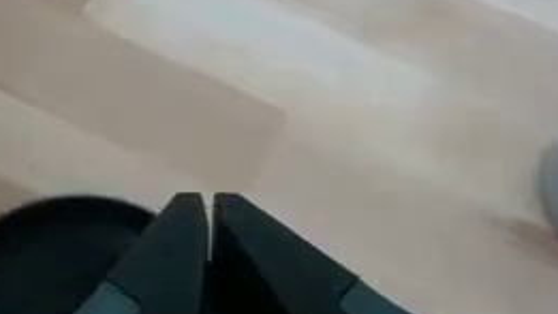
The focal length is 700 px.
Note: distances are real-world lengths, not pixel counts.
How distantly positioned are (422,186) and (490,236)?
3.2 cm

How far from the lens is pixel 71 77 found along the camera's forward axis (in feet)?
0.92

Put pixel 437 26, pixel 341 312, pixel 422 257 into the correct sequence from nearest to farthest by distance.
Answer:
pixel 341 312, pixel 422 257, pixel 437 26

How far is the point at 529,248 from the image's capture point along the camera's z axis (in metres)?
0.30

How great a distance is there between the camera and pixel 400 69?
30.8 cm

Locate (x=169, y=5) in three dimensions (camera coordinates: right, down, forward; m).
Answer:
(-0.048, -0.066, 0.296)

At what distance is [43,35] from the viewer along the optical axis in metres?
0.28

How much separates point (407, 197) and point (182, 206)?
0.671 ft

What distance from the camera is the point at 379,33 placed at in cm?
31.1

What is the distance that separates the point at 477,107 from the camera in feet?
1.02

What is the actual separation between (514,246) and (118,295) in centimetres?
25.1

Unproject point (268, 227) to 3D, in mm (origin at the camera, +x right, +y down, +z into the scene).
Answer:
(-2, 9, 93)

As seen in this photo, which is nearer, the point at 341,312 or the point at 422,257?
the point at 341,312

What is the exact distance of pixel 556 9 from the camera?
32.9 cm

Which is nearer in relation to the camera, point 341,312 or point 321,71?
point 341,312

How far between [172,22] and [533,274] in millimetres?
177

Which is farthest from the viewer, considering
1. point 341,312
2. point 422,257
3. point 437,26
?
point 437,26

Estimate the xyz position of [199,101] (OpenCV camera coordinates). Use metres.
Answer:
(-0.034, -0.023, 0.288)

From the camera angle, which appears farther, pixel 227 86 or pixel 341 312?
pixel 227 86

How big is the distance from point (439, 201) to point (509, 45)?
0.259ft

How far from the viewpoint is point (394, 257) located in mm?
287

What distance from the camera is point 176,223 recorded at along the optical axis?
9.2 centimetres

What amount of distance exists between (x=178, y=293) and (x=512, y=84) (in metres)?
0.27
